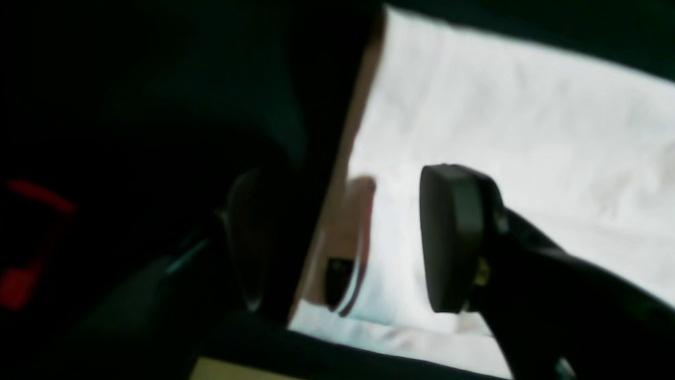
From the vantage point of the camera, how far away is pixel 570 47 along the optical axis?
0.17 m

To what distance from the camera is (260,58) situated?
0.16 m

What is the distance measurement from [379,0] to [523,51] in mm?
72

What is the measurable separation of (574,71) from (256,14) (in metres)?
0.15

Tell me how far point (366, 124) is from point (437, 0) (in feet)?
0.22

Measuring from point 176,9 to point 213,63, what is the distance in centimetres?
2.5

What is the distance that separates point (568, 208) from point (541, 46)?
81mm

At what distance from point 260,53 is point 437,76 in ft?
0.27

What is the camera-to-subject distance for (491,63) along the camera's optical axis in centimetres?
16.0

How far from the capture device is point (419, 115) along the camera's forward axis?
0.534ft

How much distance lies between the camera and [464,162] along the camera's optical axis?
0.17m

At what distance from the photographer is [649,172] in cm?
17.0

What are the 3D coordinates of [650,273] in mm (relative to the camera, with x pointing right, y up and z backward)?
(166, -44, -173)

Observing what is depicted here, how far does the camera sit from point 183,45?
0.516 ft

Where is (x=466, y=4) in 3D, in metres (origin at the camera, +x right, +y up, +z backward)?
(0.062, 0.088, -0.165)

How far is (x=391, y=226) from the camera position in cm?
15.7

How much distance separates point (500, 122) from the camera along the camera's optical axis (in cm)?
16.7

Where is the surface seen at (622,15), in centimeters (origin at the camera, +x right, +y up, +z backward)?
(13.9, 8.6, -16.5)
